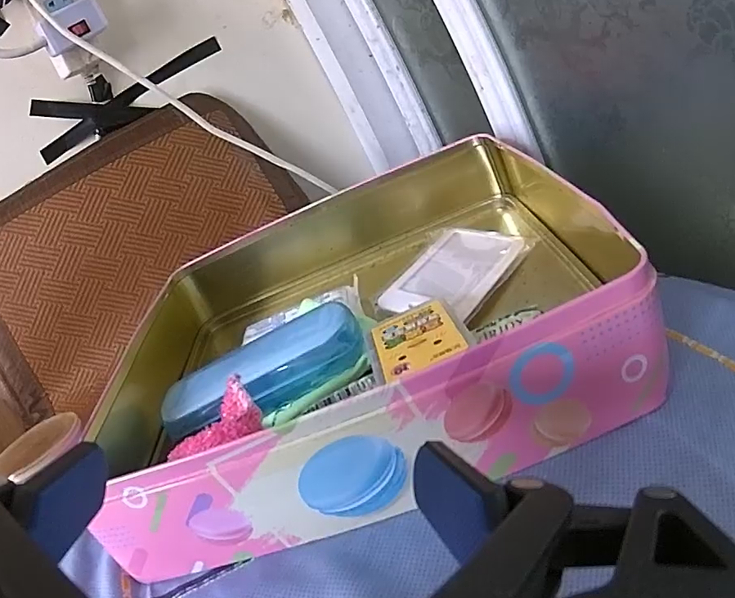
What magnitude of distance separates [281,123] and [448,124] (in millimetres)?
191

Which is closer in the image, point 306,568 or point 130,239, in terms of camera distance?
point 306,568

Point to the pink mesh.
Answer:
(220, 429)

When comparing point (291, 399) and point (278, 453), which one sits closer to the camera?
point (278, 453)

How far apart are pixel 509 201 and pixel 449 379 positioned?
0.972 feet

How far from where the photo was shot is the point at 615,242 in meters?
0.27

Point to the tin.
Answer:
(433, 429)

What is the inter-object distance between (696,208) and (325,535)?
0.32 metres

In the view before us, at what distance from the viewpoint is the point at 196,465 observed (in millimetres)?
242

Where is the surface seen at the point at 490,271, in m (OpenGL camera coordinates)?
(0.083, 0.019, -0.403)

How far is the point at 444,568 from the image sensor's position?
0.22 m

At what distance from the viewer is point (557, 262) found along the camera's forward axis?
1.258ft

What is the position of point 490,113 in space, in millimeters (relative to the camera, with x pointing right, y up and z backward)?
(108, 157, -496)

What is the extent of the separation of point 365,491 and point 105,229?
1.423 feet

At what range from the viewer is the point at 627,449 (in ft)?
0.78

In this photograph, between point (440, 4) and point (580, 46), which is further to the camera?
point (440, 4)

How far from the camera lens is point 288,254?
0.52 m

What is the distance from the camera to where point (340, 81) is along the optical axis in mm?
679

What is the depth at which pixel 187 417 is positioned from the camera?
1.184 feet
